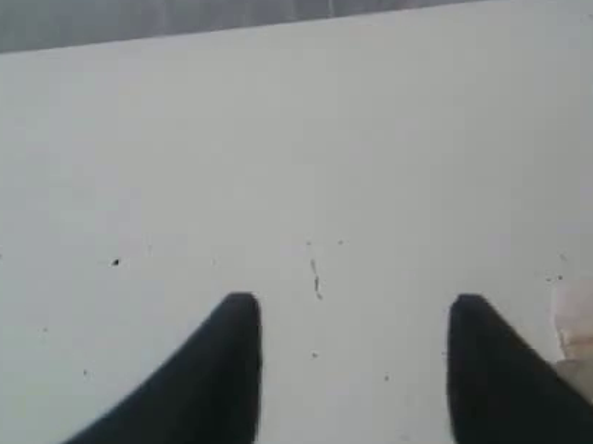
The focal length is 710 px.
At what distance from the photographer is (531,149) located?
0.504 metres

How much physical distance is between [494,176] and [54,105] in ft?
1.145

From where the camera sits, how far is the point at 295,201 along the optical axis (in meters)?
0.487

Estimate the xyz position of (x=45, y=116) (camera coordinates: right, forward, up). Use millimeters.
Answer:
(-196, 571, 84)

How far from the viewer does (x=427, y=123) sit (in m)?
0.533

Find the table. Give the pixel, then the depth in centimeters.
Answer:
(322, 131), 53.5 centimeters

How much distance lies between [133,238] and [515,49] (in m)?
0.356

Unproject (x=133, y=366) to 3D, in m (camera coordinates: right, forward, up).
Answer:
(-0.089, 0.409, -0.079)

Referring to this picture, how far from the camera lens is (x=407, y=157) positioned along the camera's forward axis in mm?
508

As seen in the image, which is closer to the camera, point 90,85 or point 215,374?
point 215,374

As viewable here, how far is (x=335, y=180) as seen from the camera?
0.497 meters

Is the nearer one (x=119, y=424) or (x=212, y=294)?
(x=119, y=424)

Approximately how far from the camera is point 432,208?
18.56 inches

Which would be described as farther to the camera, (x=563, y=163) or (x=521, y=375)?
(x=563, y=163)

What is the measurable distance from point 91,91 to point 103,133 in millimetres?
58

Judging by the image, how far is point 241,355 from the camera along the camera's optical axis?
0.338ft

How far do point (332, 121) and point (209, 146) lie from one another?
9.5 cm

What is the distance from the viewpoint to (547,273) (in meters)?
0.422
